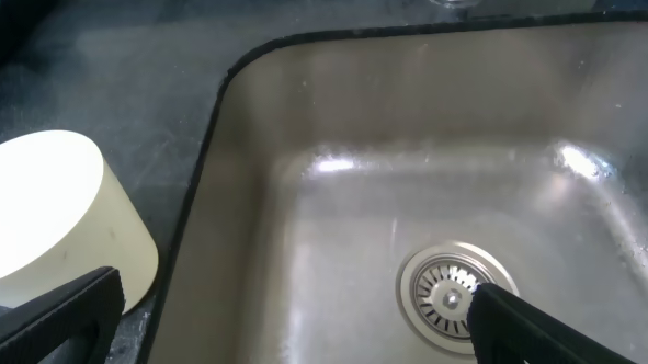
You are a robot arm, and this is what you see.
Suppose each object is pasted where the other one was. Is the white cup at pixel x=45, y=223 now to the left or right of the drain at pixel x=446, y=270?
right
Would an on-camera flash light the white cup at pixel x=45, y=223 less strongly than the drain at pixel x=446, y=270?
no
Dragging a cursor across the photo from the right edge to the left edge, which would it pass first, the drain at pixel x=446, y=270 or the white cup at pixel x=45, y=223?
the drain
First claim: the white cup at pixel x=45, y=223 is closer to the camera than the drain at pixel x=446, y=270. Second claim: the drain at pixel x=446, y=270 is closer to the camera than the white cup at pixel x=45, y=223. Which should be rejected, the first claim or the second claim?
the second claim
